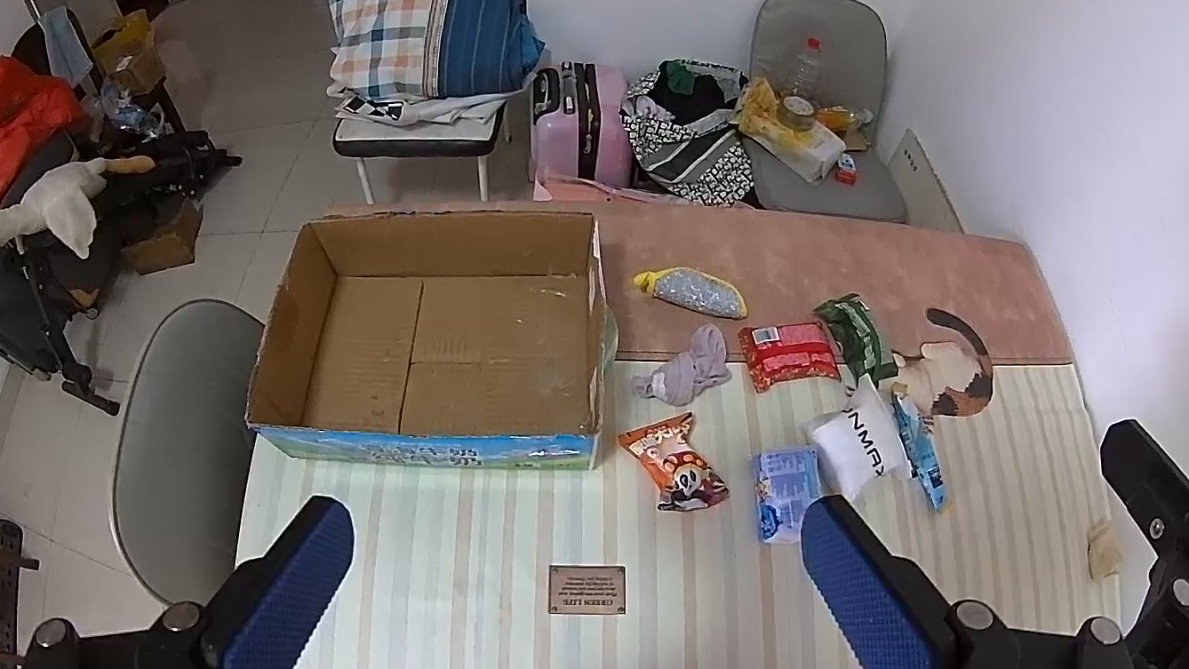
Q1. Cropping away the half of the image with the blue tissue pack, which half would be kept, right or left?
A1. left

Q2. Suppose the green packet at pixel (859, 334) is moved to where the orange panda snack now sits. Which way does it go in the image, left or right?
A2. left

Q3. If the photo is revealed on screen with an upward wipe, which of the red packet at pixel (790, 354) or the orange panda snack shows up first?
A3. the orange panda snack

